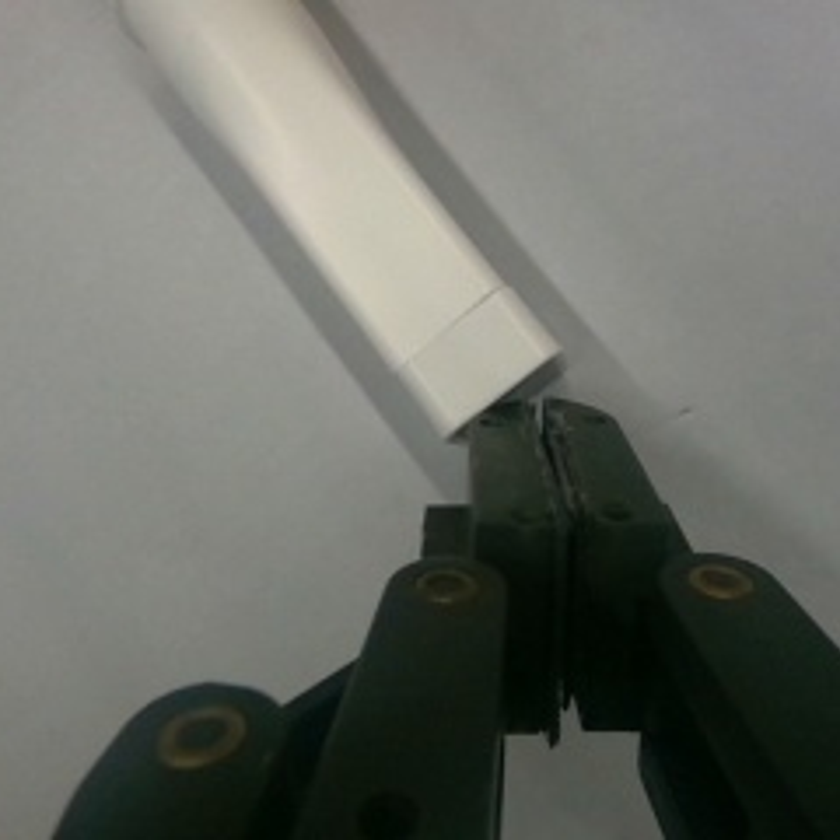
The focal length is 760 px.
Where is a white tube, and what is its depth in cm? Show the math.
Position in the image: (243, 57)
Endpoints: (285, 220), (388, 141)
Apparent size = √((388 - 285)² + (220 - 141)²) = 130 px
Actual size ≈ 2.0 cm
Distance = focal length × actual size / apparent size = 760 × 2.0 / 130 = 11.7 cm
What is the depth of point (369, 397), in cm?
12.2
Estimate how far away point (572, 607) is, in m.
0.078
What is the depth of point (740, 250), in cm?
11.2
